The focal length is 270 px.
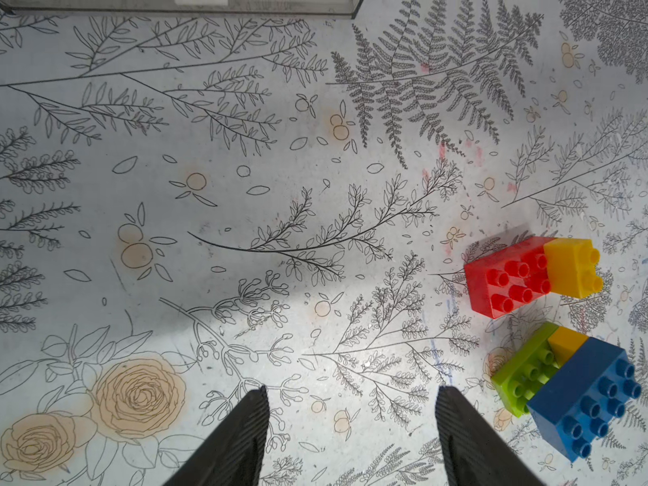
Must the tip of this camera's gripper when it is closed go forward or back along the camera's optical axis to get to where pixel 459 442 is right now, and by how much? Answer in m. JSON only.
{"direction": "back", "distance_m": 0.022}

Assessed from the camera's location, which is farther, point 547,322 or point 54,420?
point 547,322

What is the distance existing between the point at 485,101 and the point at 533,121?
0.043 metres

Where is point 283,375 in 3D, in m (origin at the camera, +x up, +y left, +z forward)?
(-0.070, 0.022, 0.155)

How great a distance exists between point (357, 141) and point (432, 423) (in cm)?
17.9

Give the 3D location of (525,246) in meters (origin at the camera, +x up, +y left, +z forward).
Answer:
(-0.002, -0.136, 0.173)

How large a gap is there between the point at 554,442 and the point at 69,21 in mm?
320

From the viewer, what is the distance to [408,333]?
17.1 centimetres

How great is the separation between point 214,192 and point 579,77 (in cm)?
26.3

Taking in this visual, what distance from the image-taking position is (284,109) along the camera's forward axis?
0.146m

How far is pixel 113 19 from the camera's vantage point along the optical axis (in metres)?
0.129

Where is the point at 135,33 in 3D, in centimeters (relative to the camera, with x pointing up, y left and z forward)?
(8.8, 8.4, 13.1)

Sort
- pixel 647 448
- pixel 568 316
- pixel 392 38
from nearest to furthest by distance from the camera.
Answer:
pixel 392 38 → pixel 568 316 → pixel 647 448

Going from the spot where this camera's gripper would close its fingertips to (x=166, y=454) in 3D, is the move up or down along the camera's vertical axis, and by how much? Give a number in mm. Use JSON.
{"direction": "down", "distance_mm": 50}

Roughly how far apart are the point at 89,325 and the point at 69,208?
50 millimetres

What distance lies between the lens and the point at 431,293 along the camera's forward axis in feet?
0.566

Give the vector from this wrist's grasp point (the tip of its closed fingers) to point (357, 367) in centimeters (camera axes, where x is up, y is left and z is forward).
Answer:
(-2.0, -1.2, 7.0)

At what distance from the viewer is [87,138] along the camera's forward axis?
0.428 ft

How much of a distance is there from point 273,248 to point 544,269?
173 millimetres

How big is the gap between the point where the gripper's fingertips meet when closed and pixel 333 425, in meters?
0.086

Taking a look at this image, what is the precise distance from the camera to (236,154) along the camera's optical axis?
143 mm

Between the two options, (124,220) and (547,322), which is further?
(547,322)

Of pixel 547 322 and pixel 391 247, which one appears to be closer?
pixel 391 247

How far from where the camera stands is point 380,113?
15.7 centimetres

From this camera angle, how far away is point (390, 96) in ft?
0.518

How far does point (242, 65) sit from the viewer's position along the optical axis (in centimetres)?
14.1

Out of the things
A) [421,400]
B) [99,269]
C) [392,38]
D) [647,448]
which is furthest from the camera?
[647,448]
